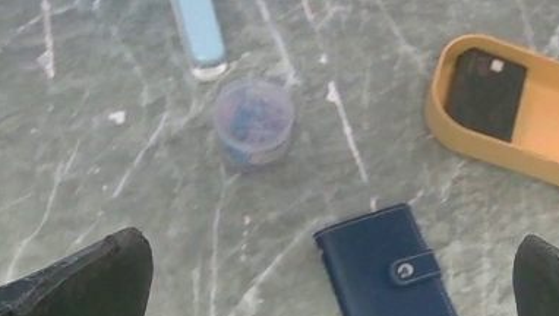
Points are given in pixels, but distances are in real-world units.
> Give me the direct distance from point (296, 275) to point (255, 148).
Approximately 10.1 centimetres
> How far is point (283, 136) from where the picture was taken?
Approximately 47.7 centimetres
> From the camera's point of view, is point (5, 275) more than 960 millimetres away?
No
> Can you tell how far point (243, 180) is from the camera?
Approximately 51.1 centimetres
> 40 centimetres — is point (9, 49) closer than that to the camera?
No
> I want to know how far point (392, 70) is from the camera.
Approximately 56.6 centimetres
